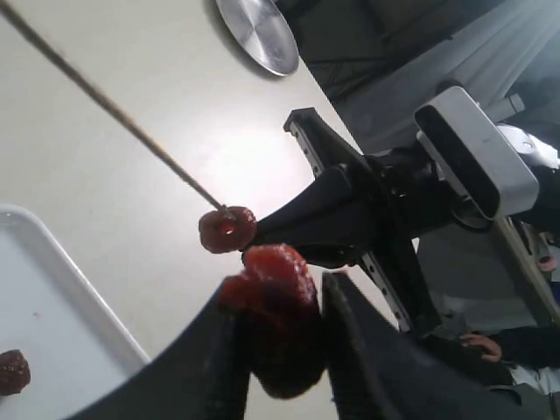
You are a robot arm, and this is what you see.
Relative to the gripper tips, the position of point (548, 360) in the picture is lower.
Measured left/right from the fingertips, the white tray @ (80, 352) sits 15 cm left.
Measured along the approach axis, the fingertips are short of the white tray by 17 cm.
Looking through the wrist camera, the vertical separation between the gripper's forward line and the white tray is 16 cm down.
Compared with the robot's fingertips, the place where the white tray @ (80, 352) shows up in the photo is lower.
